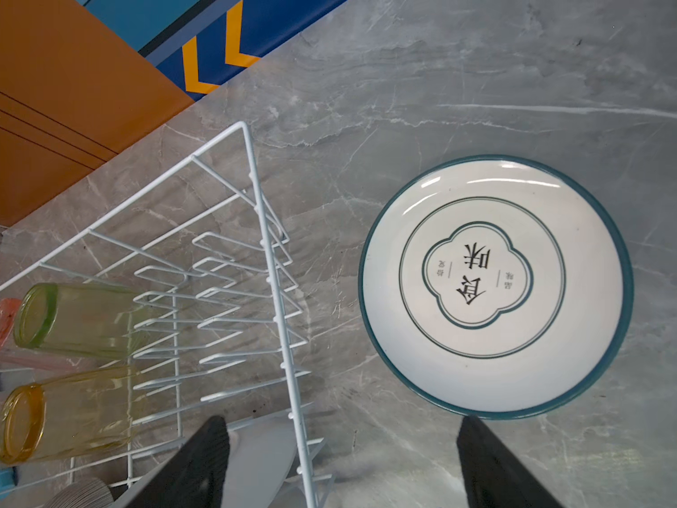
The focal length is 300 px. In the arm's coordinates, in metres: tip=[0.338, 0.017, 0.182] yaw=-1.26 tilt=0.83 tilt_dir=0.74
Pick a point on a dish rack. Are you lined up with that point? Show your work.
Dish rack: pixel (207, 266)
Going straight down, the gripper lands at: (425, 383)
Offset right in the image ~ -0.269 m
Offset up in the image ~ 0.118 m
Image right, in the arm's axes = (cos(yaw), sin(yaw)) = (cos(-1.26), sin(-1.26)) = (0.306, -0.952)
Image up, in the arm's axes = (-sin(yaw), cos(yaw)) = (0.952, 0.306)
Move = offset right * image right + offset up * image up = -0.269 * (0.306, -0.952) + 0.118 * (0.952, 0.306) = (0.030, 0.292) m
New position = tip + move = (0.338, 0.017) + (0.030, 0.292) = (0.368, 0.309) m
Length of the move = sqrt(0.030**2 + 0.292**2) = 0.294 m
Lined up (within 0.02 m)? 0.294 >= 0.02, so no
